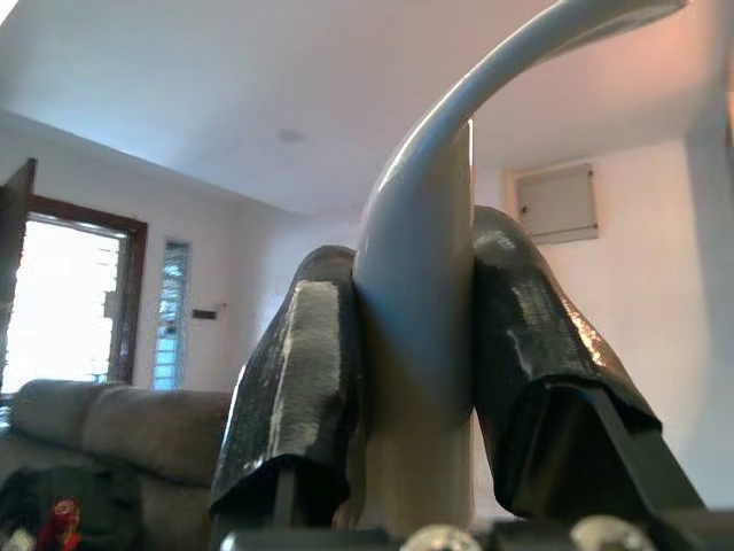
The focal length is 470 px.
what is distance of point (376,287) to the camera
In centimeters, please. I'd estimate 7.0 centimeters.
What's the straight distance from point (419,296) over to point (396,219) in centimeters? Approximately 1.2 centimeters.
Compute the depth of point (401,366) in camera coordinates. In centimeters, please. Around 7.5 centimeters.
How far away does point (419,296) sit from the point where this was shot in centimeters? Looks like 7.0 centimeters.
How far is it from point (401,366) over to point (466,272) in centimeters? I get 1.8 centimeters.
